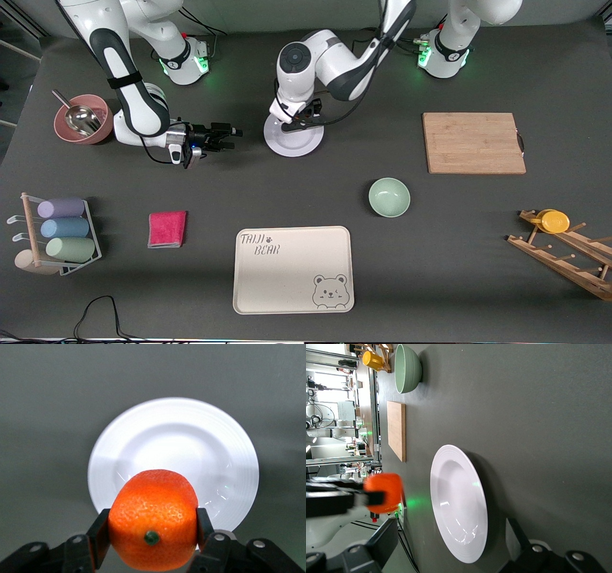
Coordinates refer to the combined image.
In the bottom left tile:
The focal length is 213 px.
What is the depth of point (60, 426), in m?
0.286
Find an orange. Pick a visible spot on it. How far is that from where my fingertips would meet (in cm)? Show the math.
Where the fingertips would meet: pixel (154, 527), depth: about 16.4 cm
Orange: pixel (153, 527), depth: about 12.8 cm
Ahead = object depth - fingertip depth = 12.8 - 16.4 = -3.6 cm
Right of the fingertips: about 0.2 cm
Down from the fingertips: about -1.3 cm
Straight-line distance = sqrt(ahead^2 + right^2 + down^2) = sqrt((-3.6)^2 + 0.2^2 + (-1.3)^2) = 3.8 cm
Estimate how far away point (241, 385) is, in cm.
27.7
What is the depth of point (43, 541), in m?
0.339
